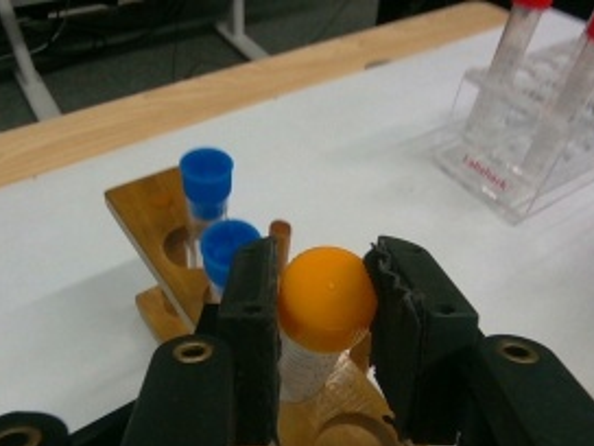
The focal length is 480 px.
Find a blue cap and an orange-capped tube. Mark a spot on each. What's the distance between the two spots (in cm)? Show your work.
Blue cap: pixel (228, 235), depth ≈ 12.5 cm
Orange-capped tube: pixel (328, 302), depth ≈ 8.3 cm
Offset in the image plane ≈ 2.7 cm
Depth offset = 12.5 - 8.3 = 4.2 cm
Total distance = sqrt(offset in the image plane^2 + depth offset^2) = sqrt(2.7^2 + 4.2^2) = 5.0 cm
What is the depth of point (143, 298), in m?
0.24
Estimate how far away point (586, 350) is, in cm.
25.3
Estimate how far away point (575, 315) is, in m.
0.27
